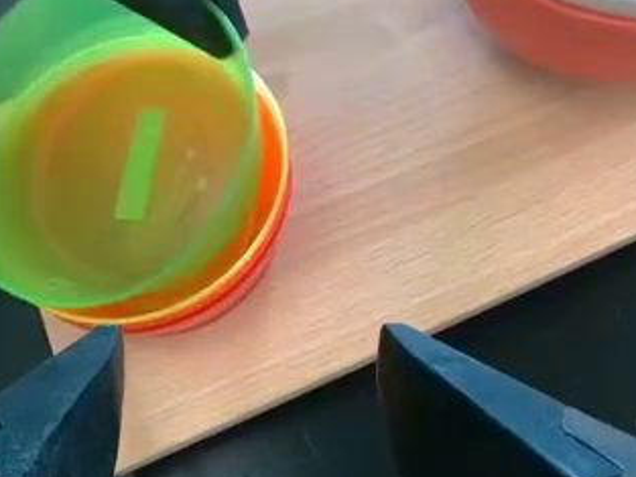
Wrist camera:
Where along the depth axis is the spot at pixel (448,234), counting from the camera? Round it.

Roughly 28cm.

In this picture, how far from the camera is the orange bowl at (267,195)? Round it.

Depth: 24cm.

